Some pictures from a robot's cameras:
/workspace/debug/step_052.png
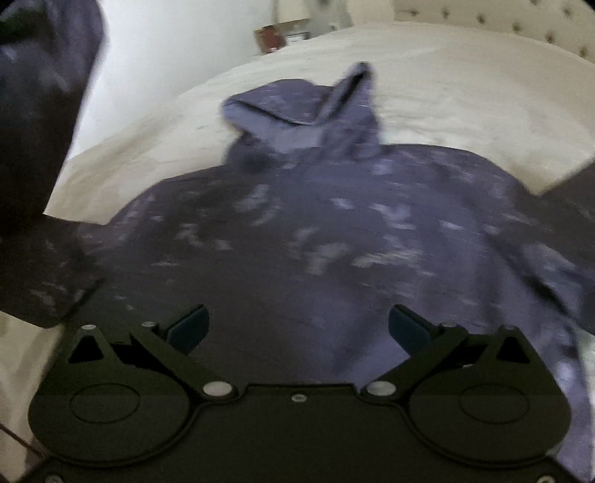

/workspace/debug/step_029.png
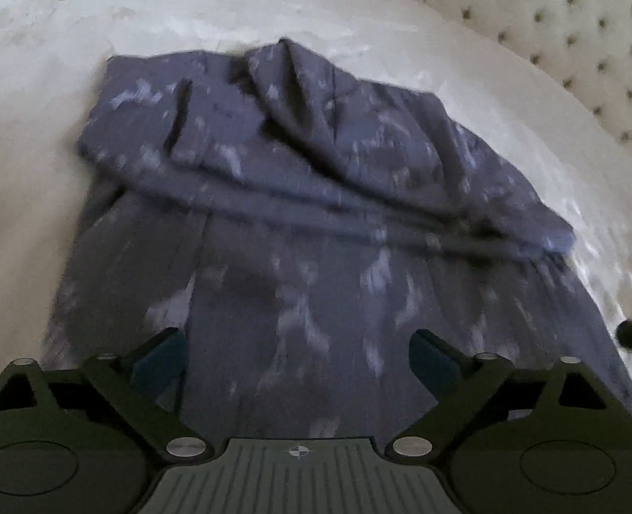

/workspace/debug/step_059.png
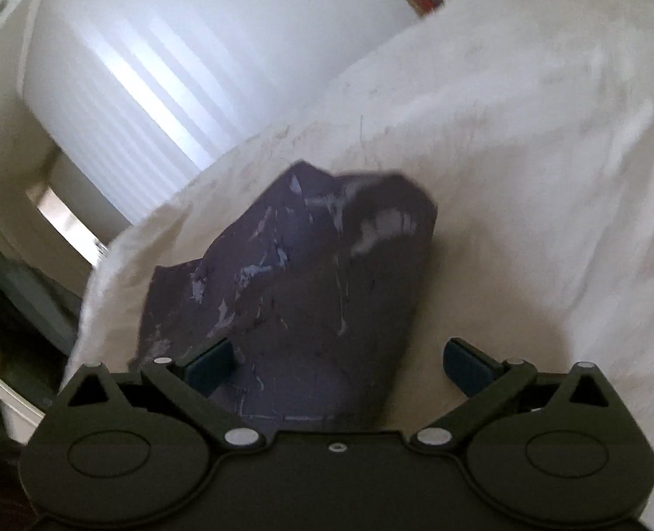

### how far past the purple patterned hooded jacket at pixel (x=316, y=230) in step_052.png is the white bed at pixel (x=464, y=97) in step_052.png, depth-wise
12.7 centimeters.

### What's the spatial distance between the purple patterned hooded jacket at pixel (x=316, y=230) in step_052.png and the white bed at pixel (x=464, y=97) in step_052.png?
38.5 centimeters.

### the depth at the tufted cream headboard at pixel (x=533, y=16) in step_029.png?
106.0 centimeters.

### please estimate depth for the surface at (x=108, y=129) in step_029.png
22.3 centimeters.

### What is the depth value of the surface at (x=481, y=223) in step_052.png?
19.2 centimeters.

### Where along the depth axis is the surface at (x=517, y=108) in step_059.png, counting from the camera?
24.8 centimeters.

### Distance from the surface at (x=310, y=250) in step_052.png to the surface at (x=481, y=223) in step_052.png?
14.6 centimeters.

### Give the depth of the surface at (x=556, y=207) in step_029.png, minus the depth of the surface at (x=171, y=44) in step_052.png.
-47.5 centimeters.

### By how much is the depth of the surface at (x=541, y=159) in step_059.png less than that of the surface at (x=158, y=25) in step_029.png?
20.4 centimeters.

